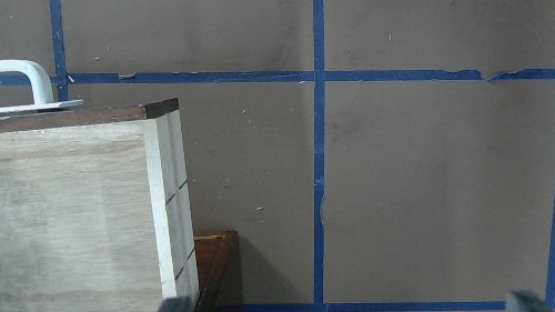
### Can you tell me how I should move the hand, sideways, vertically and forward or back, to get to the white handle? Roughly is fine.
19 centimeters left; 7 centimeters up; 18 centimeters forward

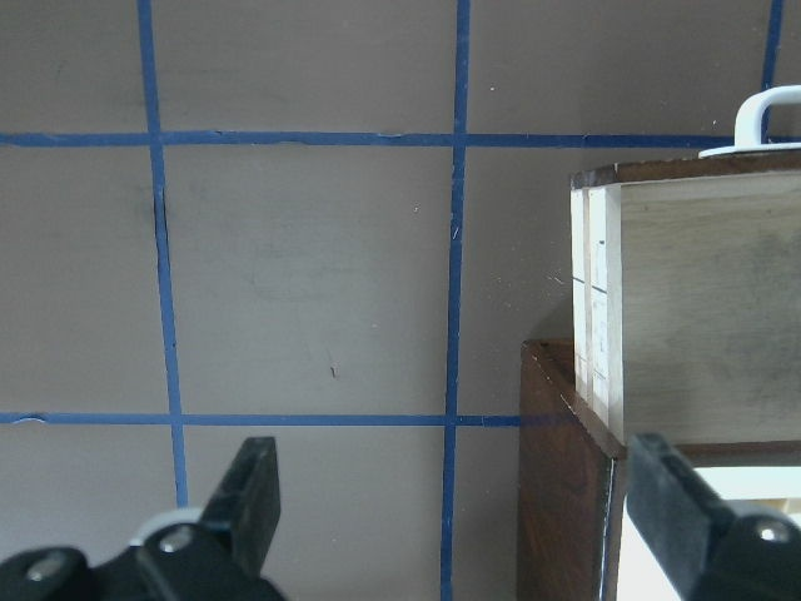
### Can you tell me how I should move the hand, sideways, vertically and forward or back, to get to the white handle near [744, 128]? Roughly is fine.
16 centimeters right; 10 centimeters up; 18 centimeters forward

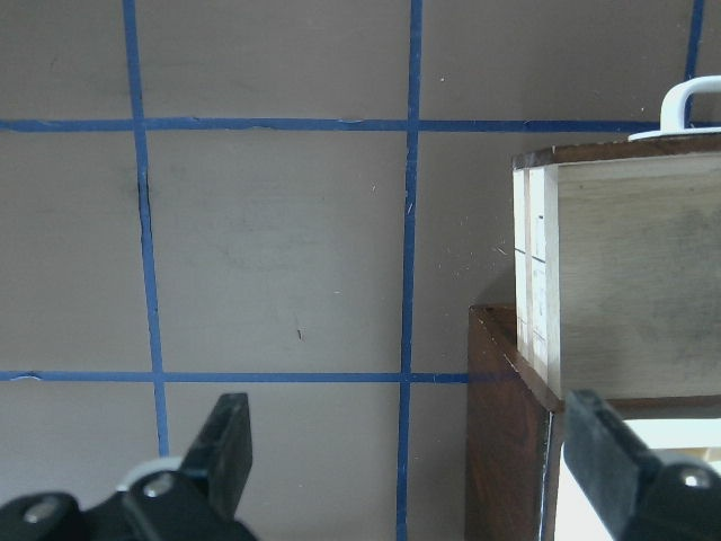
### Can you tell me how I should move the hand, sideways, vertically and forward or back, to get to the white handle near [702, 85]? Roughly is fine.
18 centimeters right; 11 centimeters up; 18 centimeters forward

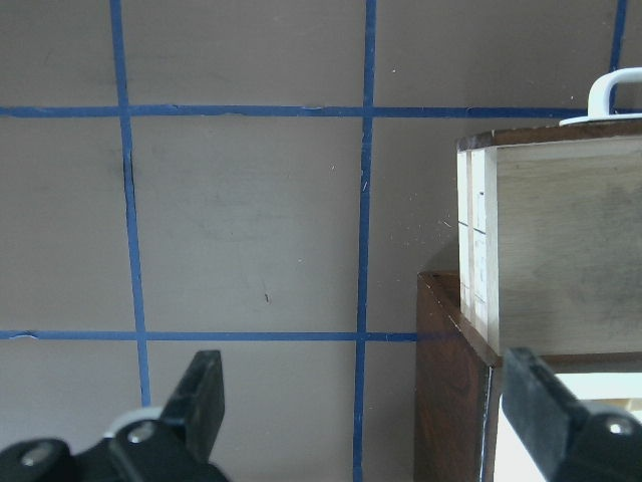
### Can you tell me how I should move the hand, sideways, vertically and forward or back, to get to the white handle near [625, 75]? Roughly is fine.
18 centimeters right; 11 centimeters up; 18 centimeters forward

